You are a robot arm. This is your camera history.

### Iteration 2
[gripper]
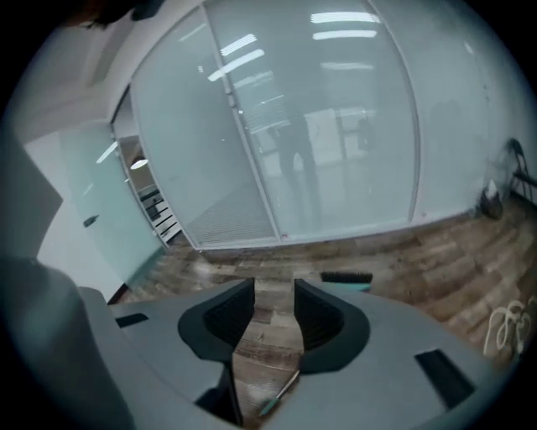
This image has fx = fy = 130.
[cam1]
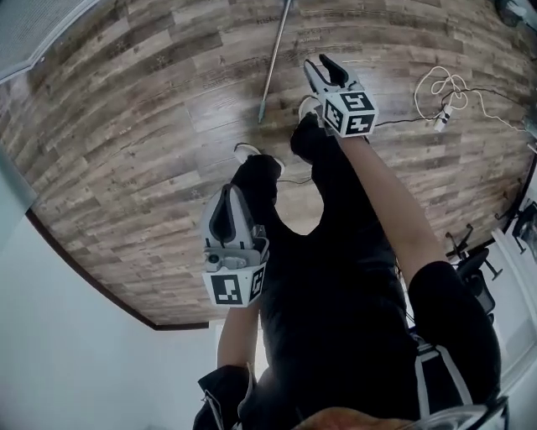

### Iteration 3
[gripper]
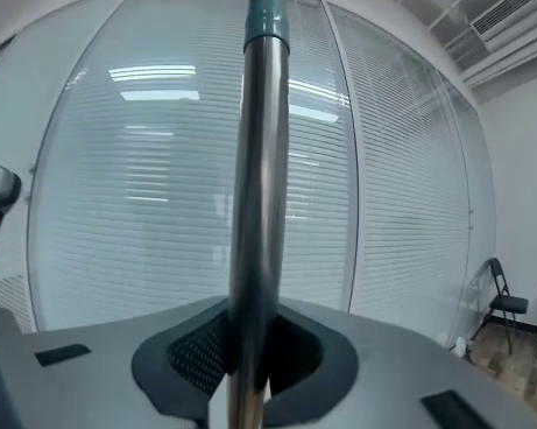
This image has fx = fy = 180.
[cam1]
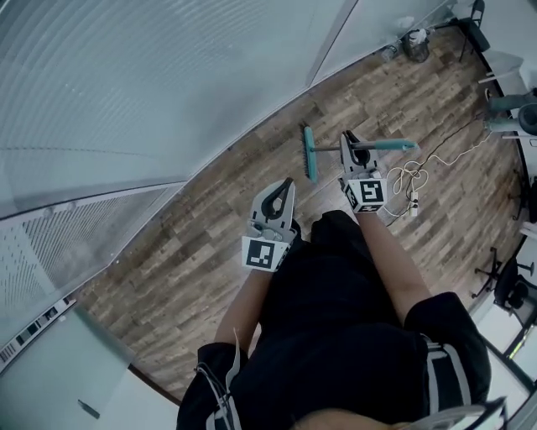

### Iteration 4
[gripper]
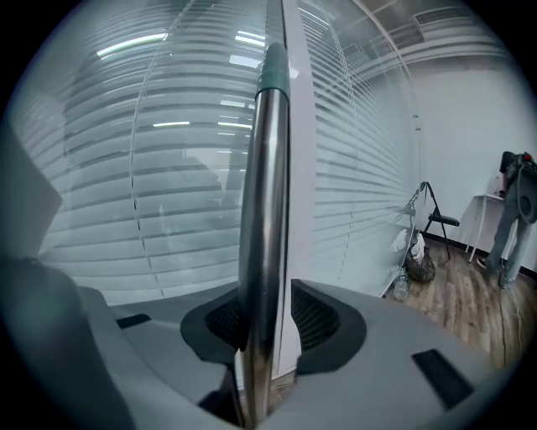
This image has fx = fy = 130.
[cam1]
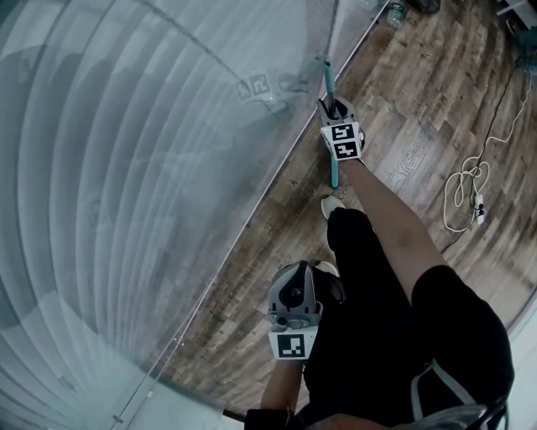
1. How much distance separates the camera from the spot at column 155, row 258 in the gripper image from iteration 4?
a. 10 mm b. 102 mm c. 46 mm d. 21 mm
b.
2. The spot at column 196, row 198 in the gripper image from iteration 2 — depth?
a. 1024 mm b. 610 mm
a.
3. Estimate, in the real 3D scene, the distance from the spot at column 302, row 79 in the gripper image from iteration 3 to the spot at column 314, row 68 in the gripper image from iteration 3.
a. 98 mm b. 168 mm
a.
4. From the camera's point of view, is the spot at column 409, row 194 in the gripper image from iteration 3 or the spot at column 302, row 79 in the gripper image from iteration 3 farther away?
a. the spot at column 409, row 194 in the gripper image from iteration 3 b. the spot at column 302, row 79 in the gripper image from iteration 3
a.
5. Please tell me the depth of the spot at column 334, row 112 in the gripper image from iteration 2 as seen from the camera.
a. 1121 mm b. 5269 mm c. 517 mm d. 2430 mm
c.
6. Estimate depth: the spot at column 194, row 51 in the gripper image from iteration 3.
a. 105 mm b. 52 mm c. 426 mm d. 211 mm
c.
